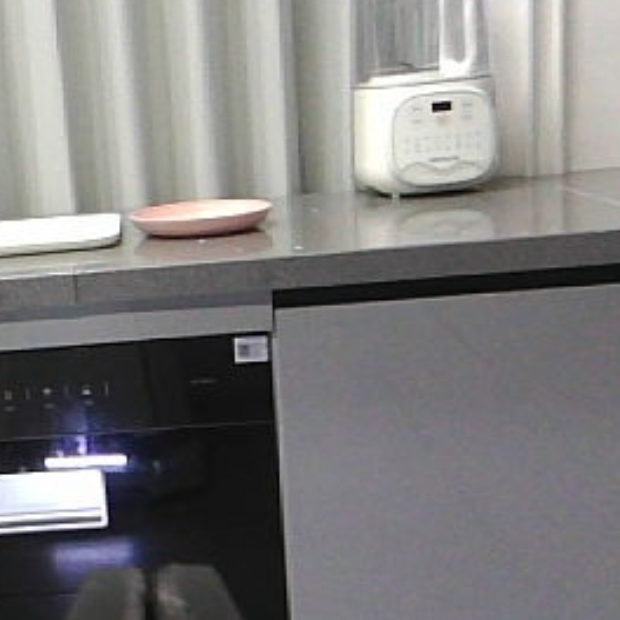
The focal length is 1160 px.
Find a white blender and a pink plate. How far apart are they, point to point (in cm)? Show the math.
White blender: at (421, 95), depth: about 169.4 cm
Pink plate: at (196, 217), depth: about 151.0 cm
Gap across the image: about 38.8 cm
Depth gap = 169.4 - 151.0 = 18.4 cm
Total distance = sqrt(gap across the image^2 + depth gap^2) = sqrt(38.8^2 + 18.4^2) = 42.9 cm
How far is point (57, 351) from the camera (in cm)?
137.6
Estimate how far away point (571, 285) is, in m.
1.337
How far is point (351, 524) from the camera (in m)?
1.418
